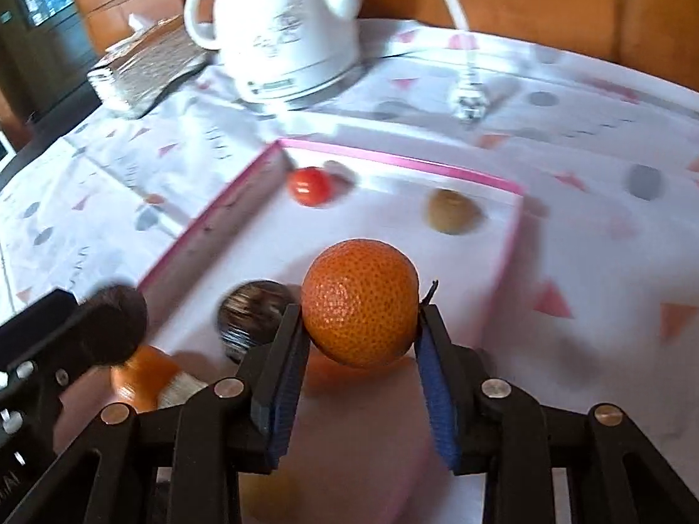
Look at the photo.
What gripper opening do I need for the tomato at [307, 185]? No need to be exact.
3 cm.

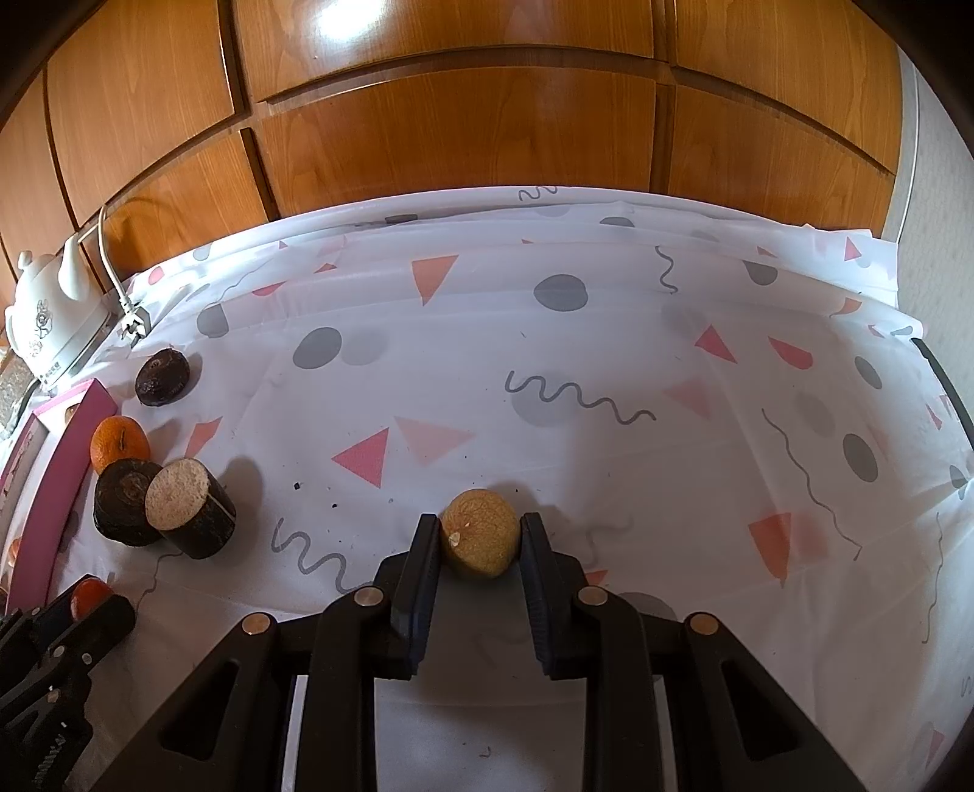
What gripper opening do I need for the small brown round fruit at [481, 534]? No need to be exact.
2 cm.

